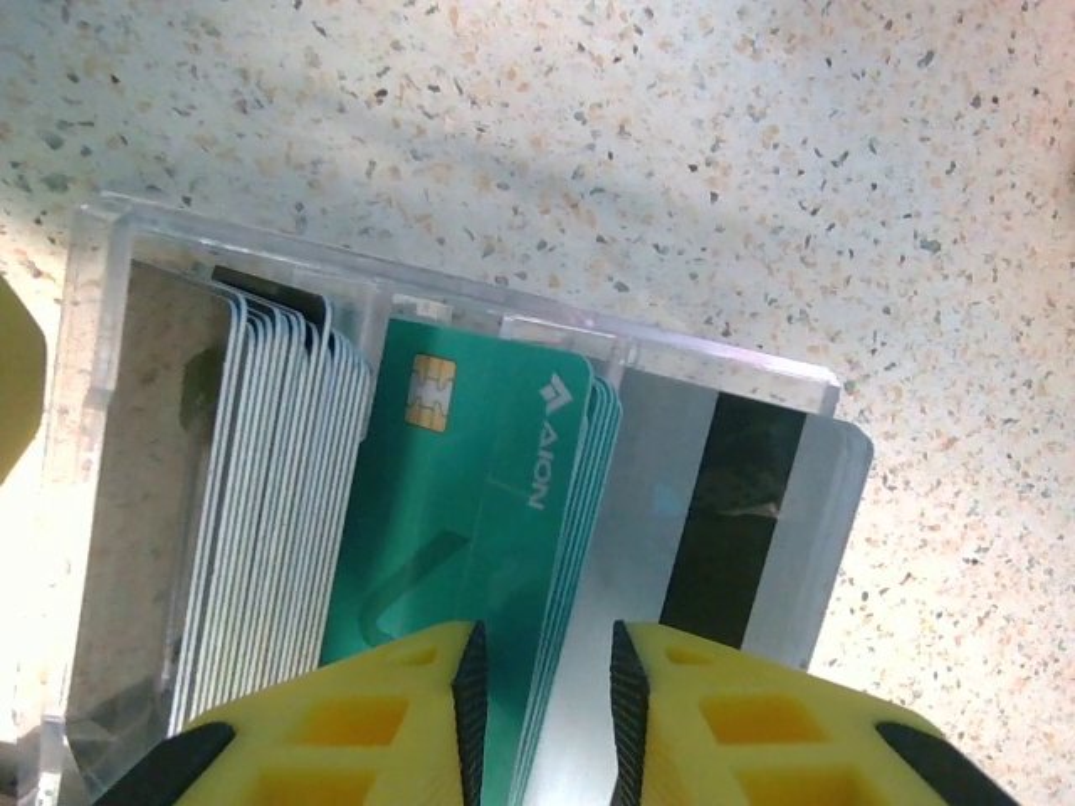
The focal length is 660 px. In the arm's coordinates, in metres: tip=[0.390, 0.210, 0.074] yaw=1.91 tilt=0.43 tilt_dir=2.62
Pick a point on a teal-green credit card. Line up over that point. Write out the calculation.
Teal-green credit card: at (464, 471)
Going straight down, the gripper lands at: (548, 652)
Offset right in the picture ≈ -0.009 m
Offset up in the picture ≈ 0.025 m
Picture right, in the arm's axes = (cos(yaw), sin(yaw)) = (cos(1.91), sin(1.91)) = (-0.333, 0.943)
Picture up, in the arm's axes = (-sin(yaw), cos(yaw)) = (-0.943, -0.333)
Move = offset right * picture right + offset up * picture up = -0.009 * (-0.333, 0.943) + 0.025 * (-0.943, -0.333) = (-0.021, -0.017) m
Goal = tip + move = (0.390, 0.210) + (-0.021, -0.017) = (0.369, 0.193) m
Length of the move = sqrt((-0.021)^2 + (-0.017)^2) = 0.027 m
Already lined up (within 0.02 m)? 0.027 >= 0.02, so no
